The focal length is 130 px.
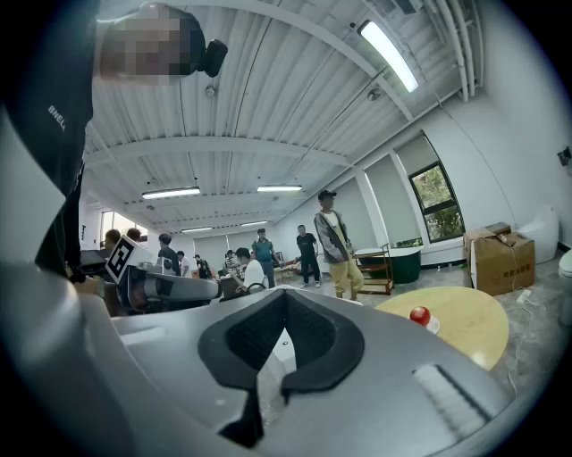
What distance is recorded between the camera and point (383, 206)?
2718 mm

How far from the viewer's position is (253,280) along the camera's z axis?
1927mm

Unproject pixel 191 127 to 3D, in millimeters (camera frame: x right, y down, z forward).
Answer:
(-1275, -1296, 1371)

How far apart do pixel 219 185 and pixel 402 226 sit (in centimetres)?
423.9

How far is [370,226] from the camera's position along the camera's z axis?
306.5cm

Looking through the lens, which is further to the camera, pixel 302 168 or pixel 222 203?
pixel 222 203

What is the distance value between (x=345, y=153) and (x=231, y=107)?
2562 millimetres

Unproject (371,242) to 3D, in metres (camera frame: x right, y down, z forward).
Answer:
(2.157, 0.495, 3.065)

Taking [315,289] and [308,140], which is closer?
[308,140]

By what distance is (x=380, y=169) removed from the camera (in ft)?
8.71

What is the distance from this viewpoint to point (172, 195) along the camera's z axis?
7.047 feet

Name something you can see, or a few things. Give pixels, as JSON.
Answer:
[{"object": "apple", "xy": [420, 315]}]

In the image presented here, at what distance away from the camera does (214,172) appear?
246.9 centimetres

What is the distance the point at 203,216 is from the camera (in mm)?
4493

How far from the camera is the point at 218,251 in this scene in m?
5.41

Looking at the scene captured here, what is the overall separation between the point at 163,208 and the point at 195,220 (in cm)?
149.5

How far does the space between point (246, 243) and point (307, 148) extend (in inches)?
184.51
